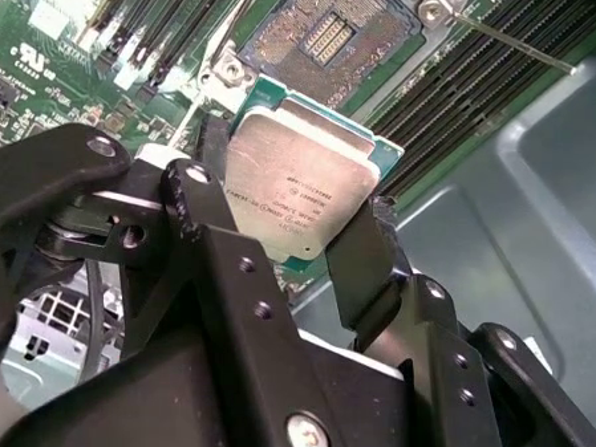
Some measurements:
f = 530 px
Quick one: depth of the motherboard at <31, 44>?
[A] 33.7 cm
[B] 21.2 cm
B

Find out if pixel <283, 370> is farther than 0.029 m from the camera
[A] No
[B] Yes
B

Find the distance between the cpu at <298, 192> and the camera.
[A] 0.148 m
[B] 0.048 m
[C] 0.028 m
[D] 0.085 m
A

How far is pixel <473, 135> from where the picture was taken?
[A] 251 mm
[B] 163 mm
A

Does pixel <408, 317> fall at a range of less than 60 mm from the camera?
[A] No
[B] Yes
A

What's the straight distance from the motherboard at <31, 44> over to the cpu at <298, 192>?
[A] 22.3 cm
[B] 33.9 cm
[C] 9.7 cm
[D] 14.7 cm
D

